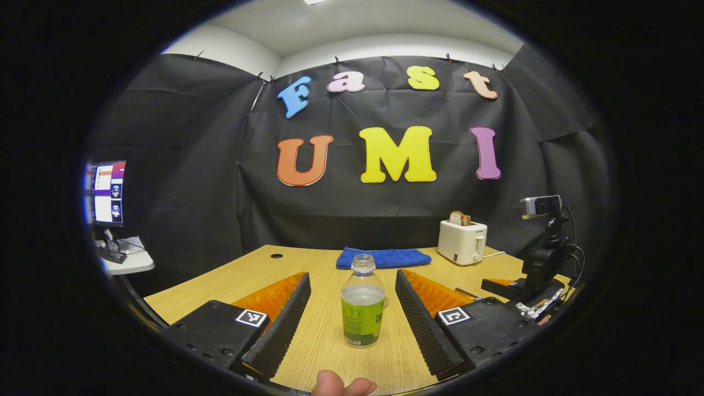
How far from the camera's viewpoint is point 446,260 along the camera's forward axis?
553mm

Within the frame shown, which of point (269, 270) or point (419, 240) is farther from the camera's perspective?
point (419, 240)

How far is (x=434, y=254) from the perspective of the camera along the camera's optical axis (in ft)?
2.071

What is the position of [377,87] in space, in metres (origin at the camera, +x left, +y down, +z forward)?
(-0.136, -0.698, 0.749)

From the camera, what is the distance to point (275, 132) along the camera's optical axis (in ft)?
2.763

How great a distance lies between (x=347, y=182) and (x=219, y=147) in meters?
0.735

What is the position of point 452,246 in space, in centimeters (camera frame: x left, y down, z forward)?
(-35.6, 17.6, 53.2)

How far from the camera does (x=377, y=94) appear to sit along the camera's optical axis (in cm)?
74.1

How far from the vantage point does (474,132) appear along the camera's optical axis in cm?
66.1

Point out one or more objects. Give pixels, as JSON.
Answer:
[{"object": "water bottle", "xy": [362, 302]}]

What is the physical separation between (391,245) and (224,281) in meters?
0.652

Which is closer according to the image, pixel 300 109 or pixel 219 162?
pixel 219 162

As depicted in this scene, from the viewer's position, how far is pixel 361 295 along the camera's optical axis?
179 mm

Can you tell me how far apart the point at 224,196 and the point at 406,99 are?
1081mm

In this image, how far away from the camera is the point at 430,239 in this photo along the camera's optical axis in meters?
0.708

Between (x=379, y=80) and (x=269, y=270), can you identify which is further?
(x=379, y=80)

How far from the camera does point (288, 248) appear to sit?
0.718 metres

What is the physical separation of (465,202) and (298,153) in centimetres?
82.7
